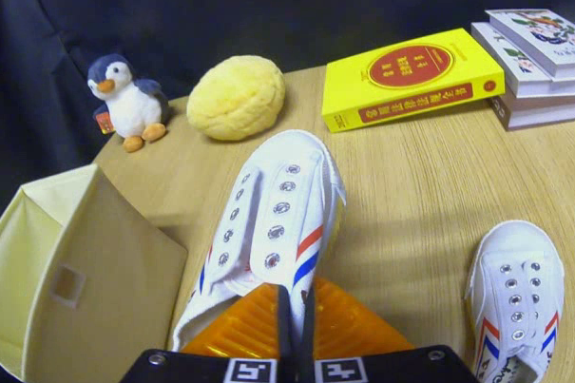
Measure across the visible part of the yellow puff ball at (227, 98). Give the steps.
Real size ≈ 15.4 cm
Endpoints: (188, 98), (285, 98)
Size in pixels = 285 − 188 = 97 px
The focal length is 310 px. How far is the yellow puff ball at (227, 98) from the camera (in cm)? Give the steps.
Depth = focal length × real size ÷ size in pixels = 310 × 15.4 ÷ 97 = 49.2 cm
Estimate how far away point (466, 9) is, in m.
0.529
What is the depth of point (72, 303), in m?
0.168
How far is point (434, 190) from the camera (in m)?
0.322
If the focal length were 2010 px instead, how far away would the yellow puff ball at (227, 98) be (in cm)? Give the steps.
Depth = focal length × real size ÷ size in pixels = 2010 × 15.4 ÷ 97 = 319.1 cm
